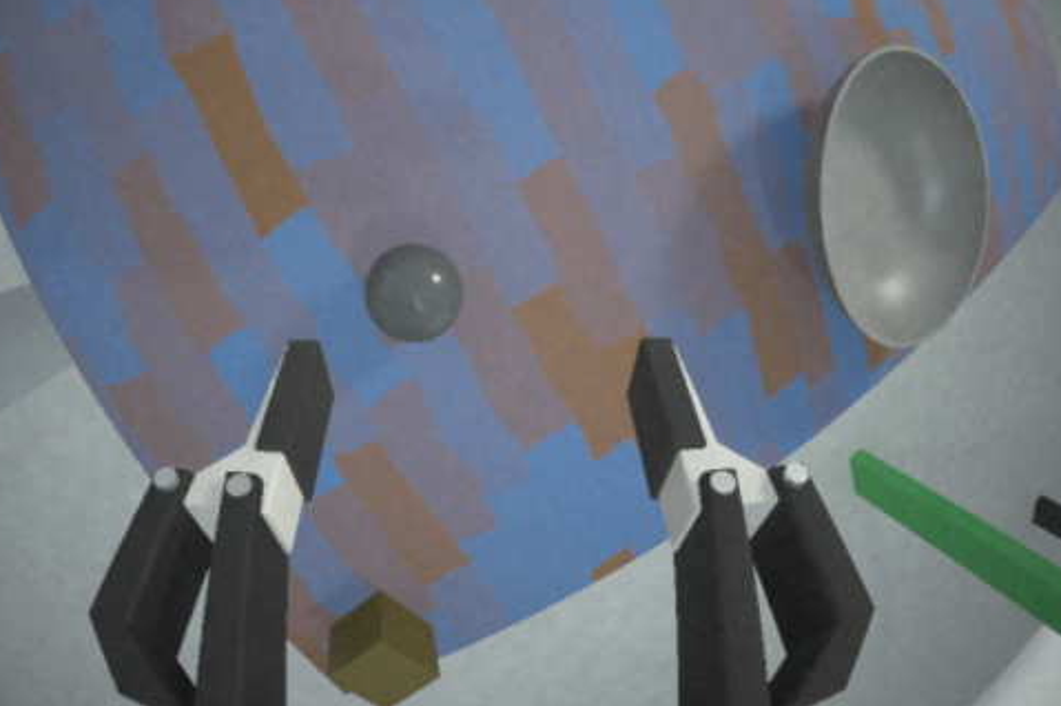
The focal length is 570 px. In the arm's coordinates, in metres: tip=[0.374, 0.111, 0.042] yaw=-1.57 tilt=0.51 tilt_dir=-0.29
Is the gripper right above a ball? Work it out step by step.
Ball: at (413, 293)
Spot straight below the gripper: (441, 298)
Offset right in the image ≈ -0.011 m
Offset up in the image ≈ 0.003 m
Image right, in the arm's axes = (cos(yaw), sin(yaw)) = (cos(-1.57), sin(-1.57)) = (0.001, -1.000)
Image up, in the arm's axes = (-sin(yaw), cos(yaw)) = (1.000, 0.001)
Move = offset right × image right + offset up × image up = -0.011 × (0.001, -1.000) + 0.003 × (1.000, 0.001) = (0.003, 0.011) m
Target = tip + move = (0.374, 0.111) + (0.003, 0.011) = (0.377, 0.122) m
Length of the move = √(0.003² + 0.011²) = 0.011 m
Lined up (within 0.02 m)? 0.011 < 0.02, so yes
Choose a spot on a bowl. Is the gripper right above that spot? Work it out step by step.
Bowl: at (895, 195)
Spot straight below the gripper: (441, 298)
Offset right in the image ≈ 0.276 m
Offset up in the image ≈ 0.048 m
Image right, in the arm's axes = (cos(yaw), sin(yaw)) = (cos(-1.57), sin(-1.57)) = (0.001, -1.000)
Image up, in the arm's axes = (-sin(yaw), cos(yaw)) = (1.000, 0.001)
Move = offset right × image right + offset up × image up = 0.276 × (0.001, -1.000) + 0.048 × (1.000, 0.001) = (0.048, -0.276) m
Target = tip + move = (0.374, 0.111) + (0.048, -0.276) = (0.422, -0.165) m
Length of the move = √(0.048² + (-0.276)²) = 0.280 m
Lined up (within 0.02 m)? 0.280 ≥ 0.02, so no
